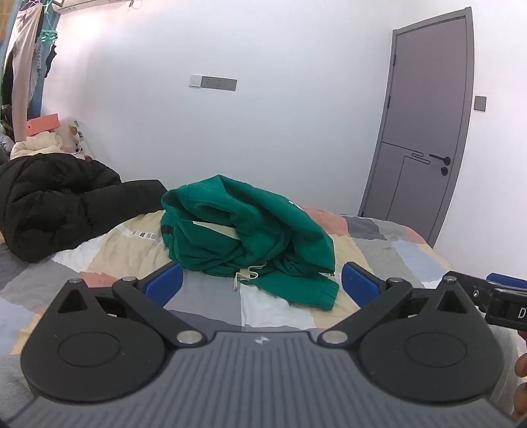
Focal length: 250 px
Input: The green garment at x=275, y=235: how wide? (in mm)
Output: 190 mm.
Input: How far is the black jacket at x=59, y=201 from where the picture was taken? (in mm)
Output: 517 mm.
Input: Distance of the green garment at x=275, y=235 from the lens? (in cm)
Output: 58.3 cm.
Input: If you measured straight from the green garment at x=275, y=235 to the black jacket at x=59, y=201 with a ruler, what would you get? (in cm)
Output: 61.5 cm.
